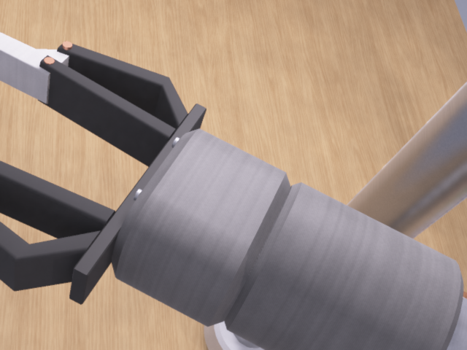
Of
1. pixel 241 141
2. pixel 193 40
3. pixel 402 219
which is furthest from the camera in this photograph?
pixel 193 40

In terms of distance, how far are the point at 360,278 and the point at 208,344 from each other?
0.409 metres

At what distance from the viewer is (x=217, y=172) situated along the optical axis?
0.249m

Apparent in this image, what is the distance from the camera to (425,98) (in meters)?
0.954

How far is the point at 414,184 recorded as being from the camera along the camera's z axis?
13.49 inches

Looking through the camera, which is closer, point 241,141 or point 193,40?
point 241,141

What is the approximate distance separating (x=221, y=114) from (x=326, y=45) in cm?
24.5

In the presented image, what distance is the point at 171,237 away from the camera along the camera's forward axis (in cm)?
22.7

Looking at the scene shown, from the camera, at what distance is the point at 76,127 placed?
67.6 cm

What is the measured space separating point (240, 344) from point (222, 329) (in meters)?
0.023

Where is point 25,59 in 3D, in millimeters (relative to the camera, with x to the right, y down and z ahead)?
(-95, -53, 281)

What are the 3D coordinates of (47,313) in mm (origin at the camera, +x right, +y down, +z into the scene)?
(-172, 128, 568)

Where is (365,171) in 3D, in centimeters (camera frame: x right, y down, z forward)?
(17.7, -0.4, 82.3)

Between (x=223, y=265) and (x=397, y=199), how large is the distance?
6.53 inches

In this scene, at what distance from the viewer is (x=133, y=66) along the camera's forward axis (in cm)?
29.6

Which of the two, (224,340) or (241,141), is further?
(241,141)

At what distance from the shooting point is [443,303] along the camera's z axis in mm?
226

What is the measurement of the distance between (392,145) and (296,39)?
0.680 feet

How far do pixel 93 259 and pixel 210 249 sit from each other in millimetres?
43

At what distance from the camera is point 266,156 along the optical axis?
30.19 inches

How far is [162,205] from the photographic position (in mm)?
231

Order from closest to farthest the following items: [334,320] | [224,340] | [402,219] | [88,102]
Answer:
1. [334,320]
2. [88,102]
3. [402,219]
4. [224,340]

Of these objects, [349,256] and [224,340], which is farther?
[224,340]
